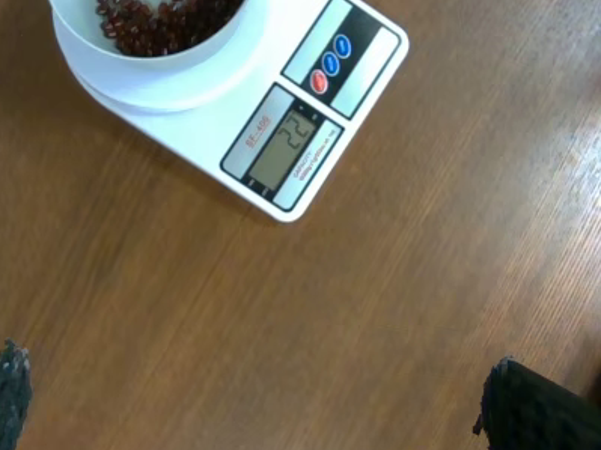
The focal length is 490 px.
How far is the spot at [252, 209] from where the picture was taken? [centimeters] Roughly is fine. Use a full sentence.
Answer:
The spot at [252, 209] has a depth from the camera of 33 centimeters.
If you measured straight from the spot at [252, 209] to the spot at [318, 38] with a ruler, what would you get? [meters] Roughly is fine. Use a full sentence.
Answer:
The straight-line distance between the spot at [252, 209] and the spot at [318, 38] is 0.12 meters.
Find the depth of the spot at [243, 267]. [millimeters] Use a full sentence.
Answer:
In this image, the depth of the spot at [243, 267] is roughly 329 millimeters.
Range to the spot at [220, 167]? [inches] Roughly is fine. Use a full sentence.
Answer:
Measured from the camera, the spot at [220, 167] is 12 inches away.
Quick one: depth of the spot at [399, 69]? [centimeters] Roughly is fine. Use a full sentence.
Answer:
Along the camera's viewing axis, the spot at [399, 69] is 34 centimeters out.
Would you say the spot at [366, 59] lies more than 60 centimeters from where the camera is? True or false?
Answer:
False.
